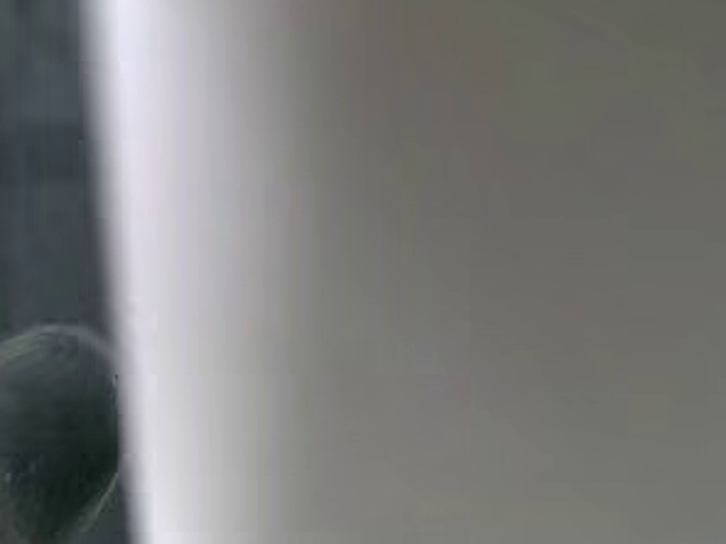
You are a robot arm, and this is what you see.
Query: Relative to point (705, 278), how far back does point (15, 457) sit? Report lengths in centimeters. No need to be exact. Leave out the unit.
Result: 3
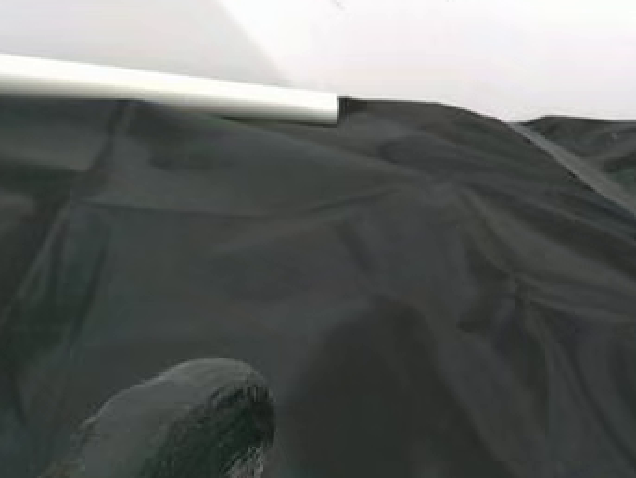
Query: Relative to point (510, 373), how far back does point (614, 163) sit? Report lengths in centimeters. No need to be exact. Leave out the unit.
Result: 29
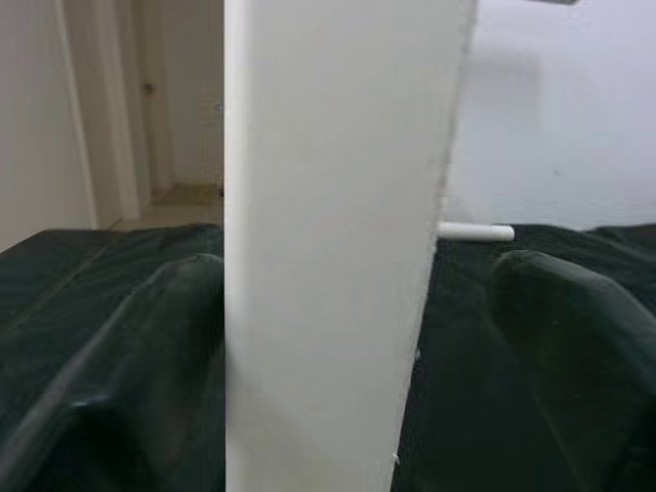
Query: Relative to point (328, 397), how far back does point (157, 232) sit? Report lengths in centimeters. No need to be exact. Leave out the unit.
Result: 55
